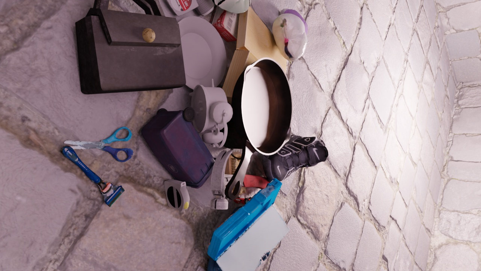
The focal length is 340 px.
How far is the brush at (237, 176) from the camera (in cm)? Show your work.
Edge pixels: (247, 147), (229, 199)
Real span across the line of sight ≈ 14.2 cm
Span in pixels = √((247 − 229)² + (199 − 147)²) = 55 px
Distance = focal length × real span ÷ span in pixels = 340 × 14.2 ÷ 55 = 87.8 cm
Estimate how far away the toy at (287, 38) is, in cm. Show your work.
Edge pixels: (289, 9), (289, 60)
Real span across the line of sight ≈ 14.9 cm
Span in pixels = 60 − 9 = 51 px
Distance = focal length × real span ÷ span in pixels = 340 × 14.9 ÷ 51 = 99.3 cm
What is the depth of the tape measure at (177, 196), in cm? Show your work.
Edge pixels: (176, 180), (177, 209)
Real span across the line of sight ≈ 6.2 cm
Span in pixels = √((177 − 176)² + (209 − 180)²) = 29 px
Distance = focal length × real span ÷ span in pixels = 340 × 6.2 ÷ 29 = 72.7 cm
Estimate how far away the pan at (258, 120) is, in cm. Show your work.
Edge pixels: (249, 65), (237, 196)
Real span across the line of sight ≈ 30.4 cm
Span in pixels = √((249 − 237)² + (196 − 65)²) = 132 px
Distance = focal length × real span ÷ span in pixels = 340 × 30.4 ÷ 132 = 78.3 cm
